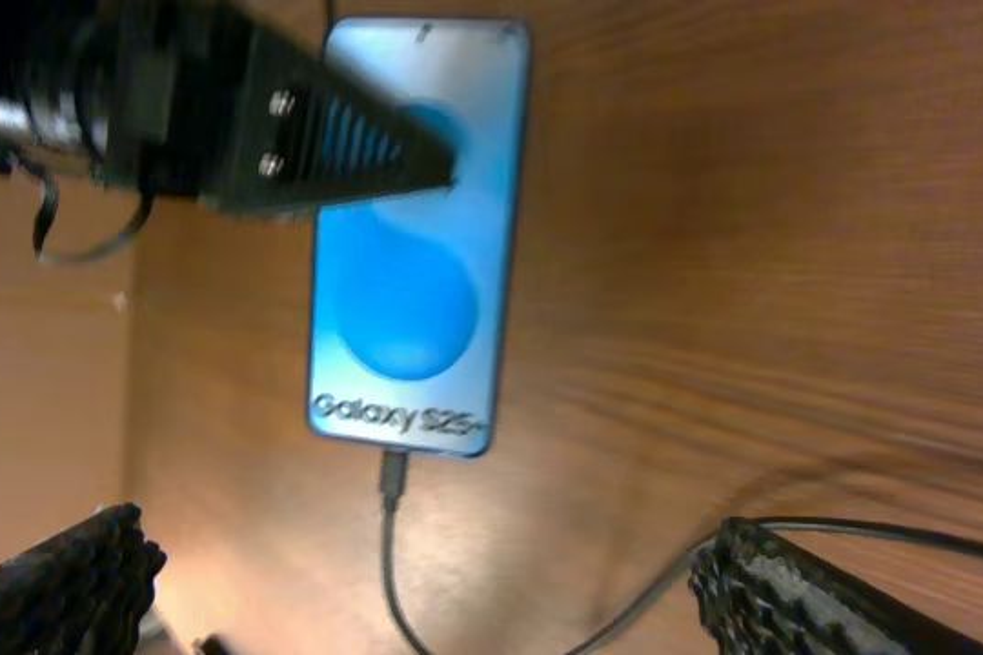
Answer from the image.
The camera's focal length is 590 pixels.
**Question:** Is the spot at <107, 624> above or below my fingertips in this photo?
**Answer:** Below

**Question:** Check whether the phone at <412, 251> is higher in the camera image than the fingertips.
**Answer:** Yes

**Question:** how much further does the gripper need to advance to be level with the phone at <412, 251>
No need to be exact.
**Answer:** About 0.14 m

